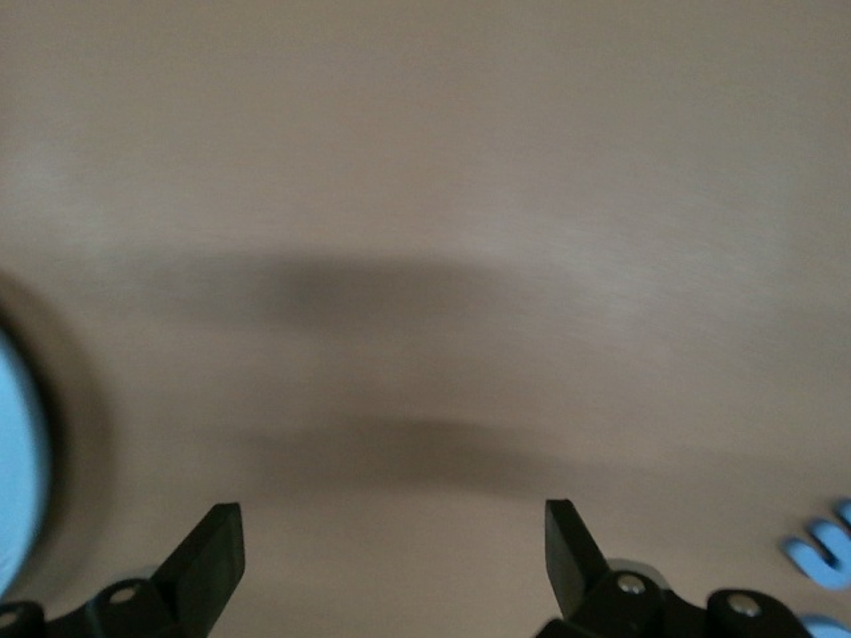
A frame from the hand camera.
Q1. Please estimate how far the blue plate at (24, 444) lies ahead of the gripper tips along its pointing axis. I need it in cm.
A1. 8.7

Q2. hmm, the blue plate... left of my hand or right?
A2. left

